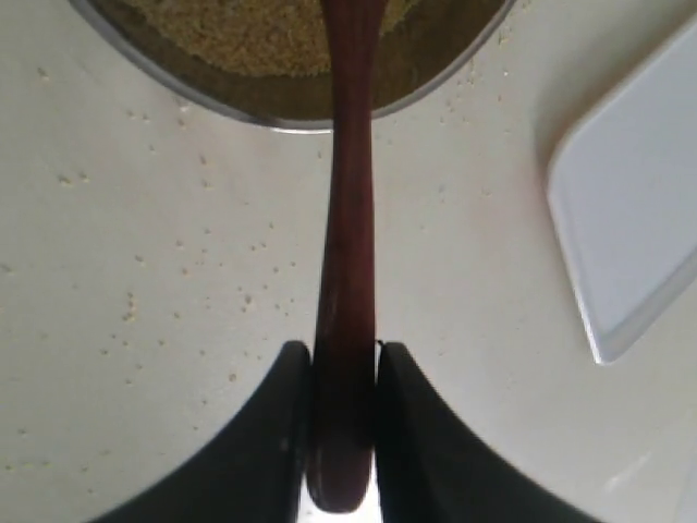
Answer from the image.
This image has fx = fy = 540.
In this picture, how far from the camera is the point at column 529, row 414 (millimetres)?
Roughly 445 millimetres
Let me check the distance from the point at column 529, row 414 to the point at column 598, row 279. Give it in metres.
Roughly 0.128 metres
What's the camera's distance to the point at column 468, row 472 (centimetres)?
Roughly 7.1 centimetres
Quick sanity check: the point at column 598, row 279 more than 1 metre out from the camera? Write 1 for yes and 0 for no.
0
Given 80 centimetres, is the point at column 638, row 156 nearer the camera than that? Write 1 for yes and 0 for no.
1
